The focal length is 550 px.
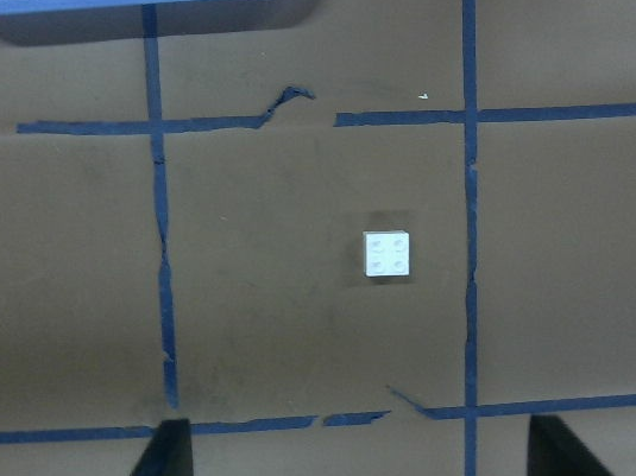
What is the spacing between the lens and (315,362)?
420 mm

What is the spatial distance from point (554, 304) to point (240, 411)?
256mm

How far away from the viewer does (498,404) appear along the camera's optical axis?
43.6 centimetres

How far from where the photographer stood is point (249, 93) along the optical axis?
15.78 inches

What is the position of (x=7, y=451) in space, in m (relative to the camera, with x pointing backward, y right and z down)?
(-0.419, -0.235, 0.162)

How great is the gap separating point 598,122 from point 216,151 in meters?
0.29

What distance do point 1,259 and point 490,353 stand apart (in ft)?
1.23

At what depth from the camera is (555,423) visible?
0.14m

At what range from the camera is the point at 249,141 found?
404 mm

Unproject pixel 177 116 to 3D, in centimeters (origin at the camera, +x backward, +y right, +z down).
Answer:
(-40.1, -10.3, -8.9)

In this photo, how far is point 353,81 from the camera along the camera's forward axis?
0.40 meters

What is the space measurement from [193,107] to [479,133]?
21.3 cm

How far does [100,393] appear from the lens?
1.366ft

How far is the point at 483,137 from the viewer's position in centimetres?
41.0

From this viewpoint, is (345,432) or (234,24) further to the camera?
(345,432)

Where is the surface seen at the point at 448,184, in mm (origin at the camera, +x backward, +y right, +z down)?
(-412, 98, -40)

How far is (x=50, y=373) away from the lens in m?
0.41

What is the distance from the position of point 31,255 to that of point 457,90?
33.7 centimetres

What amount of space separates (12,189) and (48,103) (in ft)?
0.22

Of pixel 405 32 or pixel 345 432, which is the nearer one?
pixel 405 32
